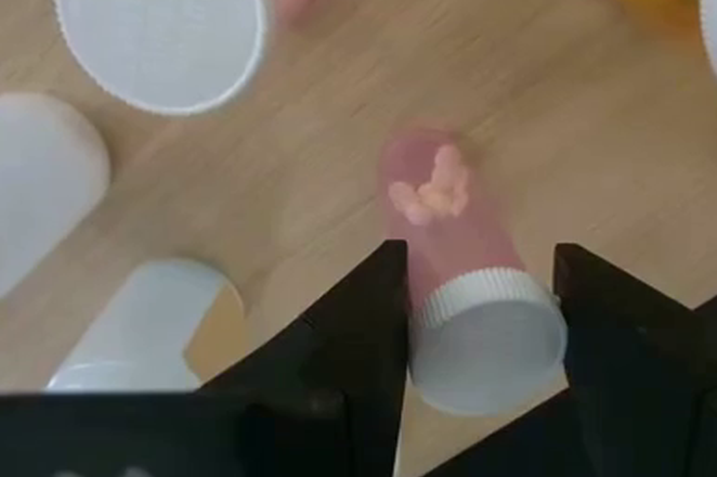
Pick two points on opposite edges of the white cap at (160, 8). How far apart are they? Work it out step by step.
Actual size ≈ 2.6 cm
Edge pixels: (56, 8), (268, 8)
Size in the image = 268 − 56 = 212 px
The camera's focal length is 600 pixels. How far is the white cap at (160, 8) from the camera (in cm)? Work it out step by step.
Distance = focal length × actual size ÷ size in the image = 600 × 2.6 ÷ 212 = 7.4 cm
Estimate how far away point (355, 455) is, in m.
0.064
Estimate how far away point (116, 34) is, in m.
0.076
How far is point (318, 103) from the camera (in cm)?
14.7
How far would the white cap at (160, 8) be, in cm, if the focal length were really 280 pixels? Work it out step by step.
Distance = focal length × actual size ÷ size in the image = 280 × 2.6 ÷ 212 = 3.4 cm
